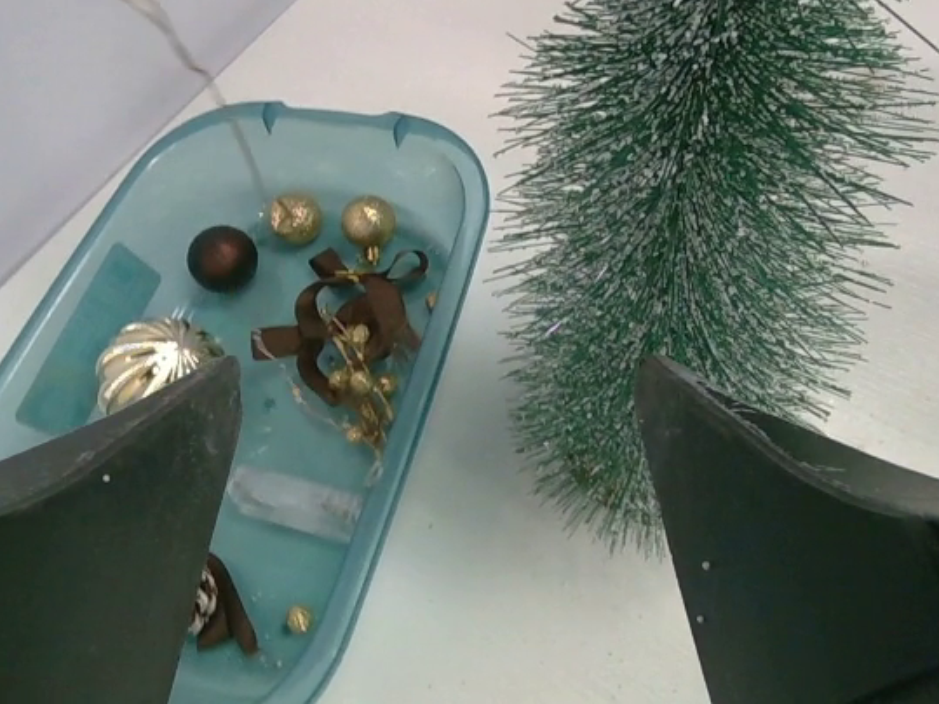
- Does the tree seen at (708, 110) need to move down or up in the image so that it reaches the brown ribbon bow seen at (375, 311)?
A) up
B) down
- B
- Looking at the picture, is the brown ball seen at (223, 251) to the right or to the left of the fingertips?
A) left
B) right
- A
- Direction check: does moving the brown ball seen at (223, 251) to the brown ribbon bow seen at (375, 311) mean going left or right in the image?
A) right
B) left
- A
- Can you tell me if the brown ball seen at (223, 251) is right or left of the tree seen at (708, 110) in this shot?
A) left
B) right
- A
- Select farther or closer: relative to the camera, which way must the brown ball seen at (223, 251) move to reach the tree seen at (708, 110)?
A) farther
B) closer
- B
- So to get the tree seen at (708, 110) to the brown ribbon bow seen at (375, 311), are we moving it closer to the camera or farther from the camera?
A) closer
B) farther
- B
